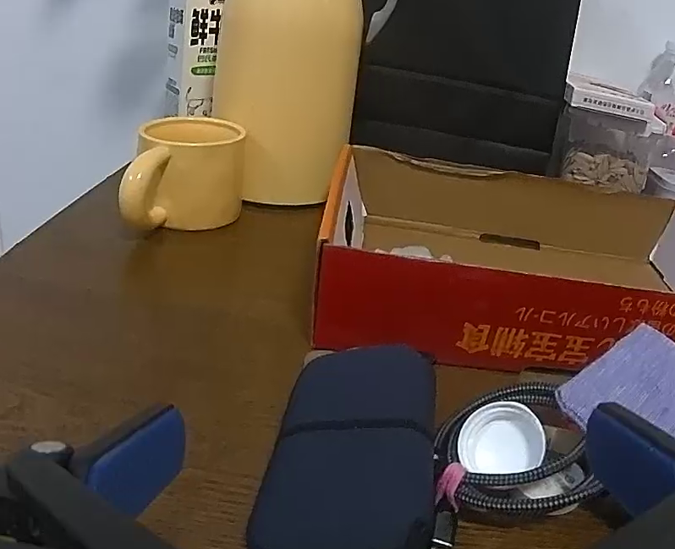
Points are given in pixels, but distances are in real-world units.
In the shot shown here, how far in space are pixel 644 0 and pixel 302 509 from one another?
0.77 meters

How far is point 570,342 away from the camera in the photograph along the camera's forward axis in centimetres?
36.8

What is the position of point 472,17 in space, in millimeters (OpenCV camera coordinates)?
(146, -284, 647)

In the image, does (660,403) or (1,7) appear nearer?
(660,403)

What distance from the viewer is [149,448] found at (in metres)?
0.12

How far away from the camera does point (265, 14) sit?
52.7 centimetres

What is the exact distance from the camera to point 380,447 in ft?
0.84

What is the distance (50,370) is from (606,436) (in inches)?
12.09

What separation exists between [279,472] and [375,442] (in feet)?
0.14

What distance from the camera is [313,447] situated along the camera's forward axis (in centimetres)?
26.6

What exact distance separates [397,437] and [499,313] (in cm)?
13.2

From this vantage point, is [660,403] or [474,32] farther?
[474,32]

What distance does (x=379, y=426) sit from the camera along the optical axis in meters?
0.27

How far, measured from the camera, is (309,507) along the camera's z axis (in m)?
0.23

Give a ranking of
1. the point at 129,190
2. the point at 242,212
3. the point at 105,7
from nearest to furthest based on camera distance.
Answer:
the point at 129,190 → the point at 242,212 → the point at 105,7

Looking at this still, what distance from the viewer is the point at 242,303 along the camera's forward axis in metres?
0.43

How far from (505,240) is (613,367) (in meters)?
0.31

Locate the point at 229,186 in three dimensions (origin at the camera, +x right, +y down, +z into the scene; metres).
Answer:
(-0.093, -0.075, 0.535)

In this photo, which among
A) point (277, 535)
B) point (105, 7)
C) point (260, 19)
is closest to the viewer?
point (277, 535)

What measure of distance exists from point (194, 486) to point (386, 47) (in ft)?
1.80

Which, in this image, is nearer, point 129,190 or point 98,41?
point 129,190

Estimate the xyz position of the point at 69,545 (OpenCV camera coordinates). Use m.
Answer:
(-0.036, 0.036, 0.074)

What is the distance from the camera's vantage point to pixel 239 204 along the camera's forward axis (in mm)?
560
